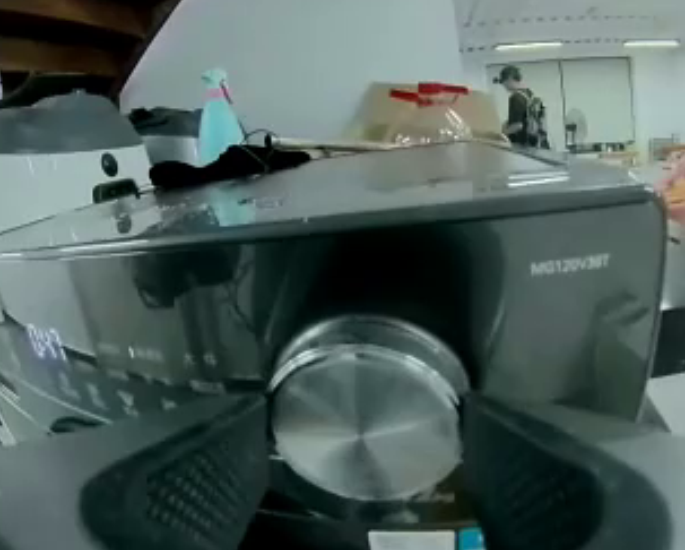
I wonder if the dark control panel @ 387,254 is further away from the camera than the spot at 389,44. Write 1 for yes and 0 for no.
0

The dark control panel @ 387,254 and the small white model label @ 568,263: distance? Reply in plain English.
I get 0.056m.

How far apart, point to point, are the spot at 457,399 and the round metal dial @ 365,413? Reply in plain English.
Estimated: 0.033m.

